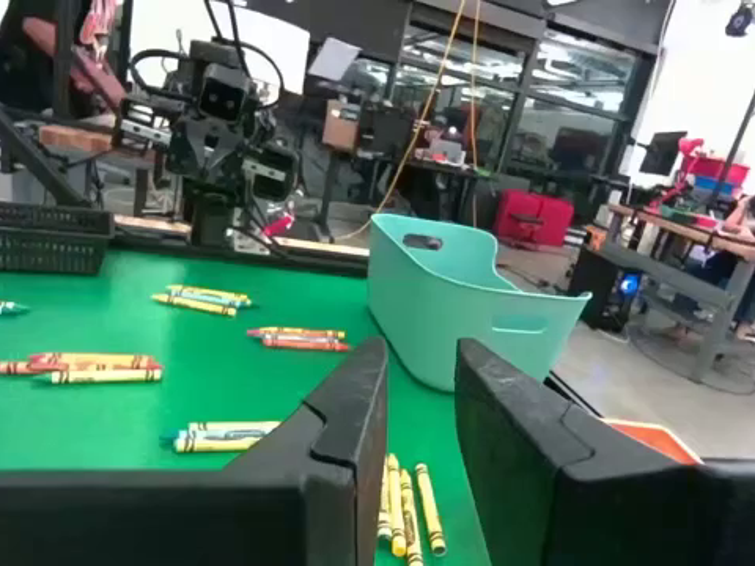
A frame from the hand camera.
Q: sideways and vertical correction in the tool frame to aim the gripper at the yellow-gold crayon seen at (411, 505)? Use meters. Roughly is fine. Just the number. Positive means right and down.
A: +0.01, +0.20
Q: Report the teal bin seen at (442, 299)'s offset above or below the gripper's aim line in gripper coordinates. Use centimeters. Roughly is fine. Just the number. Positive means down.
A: +12
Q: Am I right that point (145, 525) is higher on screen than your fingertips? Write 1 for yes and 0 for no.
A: 0
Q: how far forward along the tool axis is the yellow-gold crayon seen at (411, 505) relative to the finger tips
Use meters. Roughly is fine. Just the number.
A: 0.17
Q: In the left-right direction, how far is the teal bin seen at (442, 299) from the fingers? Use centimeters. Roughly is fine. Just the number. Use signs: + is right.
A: +5
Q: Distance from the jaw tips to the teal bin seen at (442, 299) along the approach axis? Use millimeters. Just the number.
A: 331
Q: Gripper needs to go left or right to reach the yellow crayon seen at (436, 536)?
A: right
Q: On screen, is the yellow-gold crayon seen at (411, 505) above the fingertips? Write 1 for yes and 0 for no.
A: 0
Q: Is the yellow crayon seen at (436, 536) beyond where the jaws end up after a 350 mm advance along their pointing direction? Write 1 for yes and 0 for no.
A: 0
